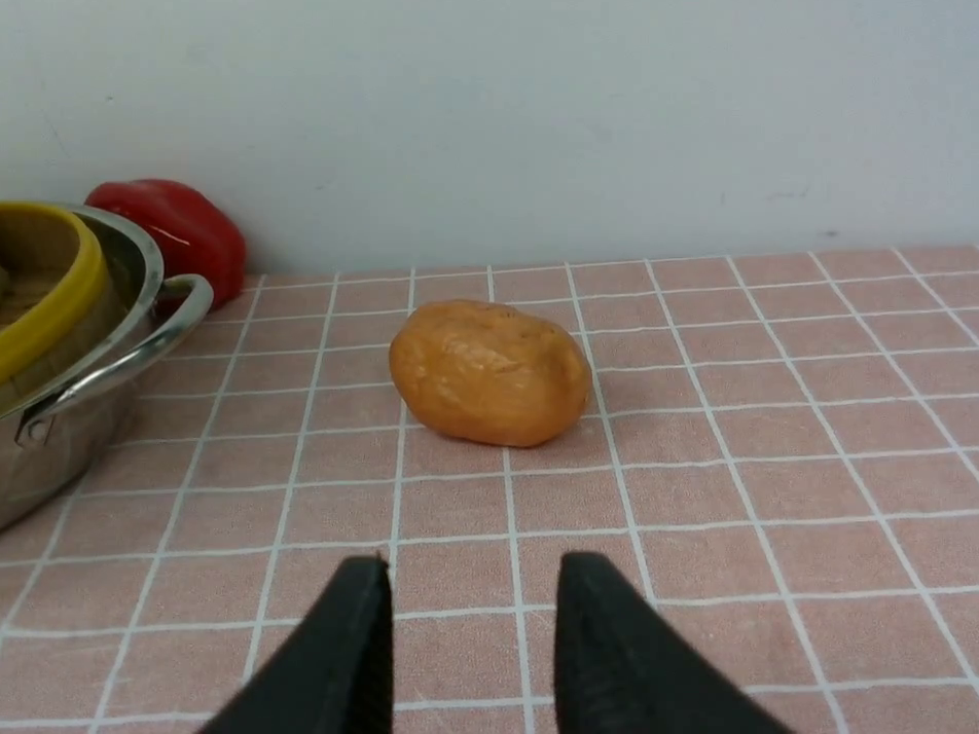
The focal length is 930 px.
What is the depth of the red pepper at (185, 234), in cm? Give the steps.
Actual span ≈ 8.6 cm
Opposite edges: (123, 182), (243, 283)
Span in pixels = √((243 - 123)² + (283 - 182)²) = 157 px
Distance from the camera = focal length × actual span / span in pixels = 930 × 8.6 / 157 = 50.9 cm
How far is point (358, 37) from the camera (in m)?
0.506
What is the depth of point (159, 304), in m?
0.432
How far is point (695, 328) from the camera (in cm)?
49.0
